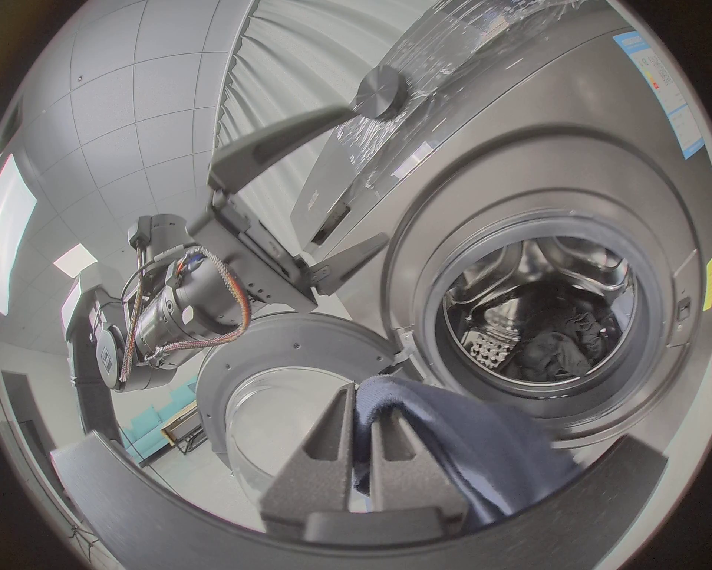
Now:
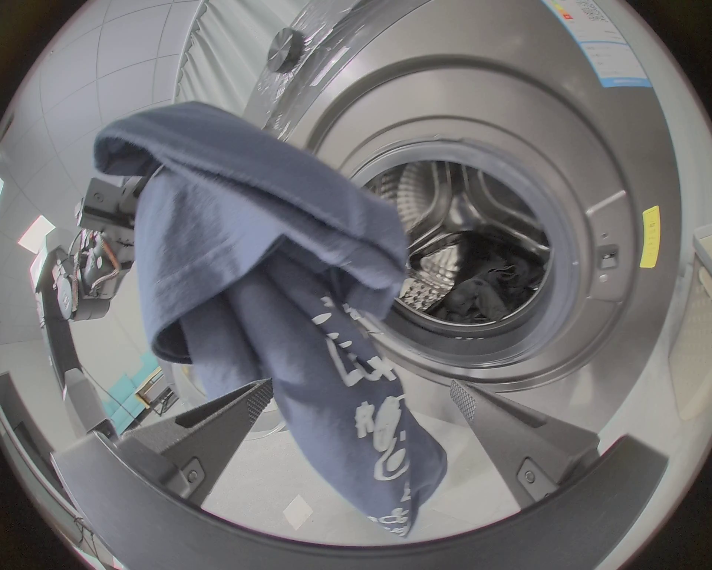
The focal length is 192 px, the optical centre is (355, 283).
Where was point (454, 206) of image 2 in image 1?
[524, 255]
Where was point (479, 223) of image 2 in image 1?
[546, 270]
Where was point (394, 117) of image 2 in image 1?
[521, 187]
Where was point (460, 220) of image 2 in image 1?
[527, 269]
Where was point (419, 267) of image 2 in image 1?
[483, 320]
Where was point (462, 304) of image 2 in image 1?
[540, 361]
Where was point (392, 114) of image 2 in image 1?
[520, 184]
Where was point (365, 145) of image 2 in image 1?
[484, 214]
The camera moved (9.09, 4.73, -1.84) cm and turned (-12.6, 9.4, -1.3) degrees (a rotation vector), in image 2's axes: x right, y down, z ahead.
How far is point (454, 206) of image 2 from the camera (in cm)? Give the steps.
Same point in image 1: (524, 255)
Lens distortion: too large to triangulate
Depth by eye: about 40.3 cm
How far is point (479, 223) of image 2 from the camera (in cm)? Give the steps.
Same point in image 1: (546, 270)
Lens distortion: too large to triangulate
Depth by eye: about 39.6 cm
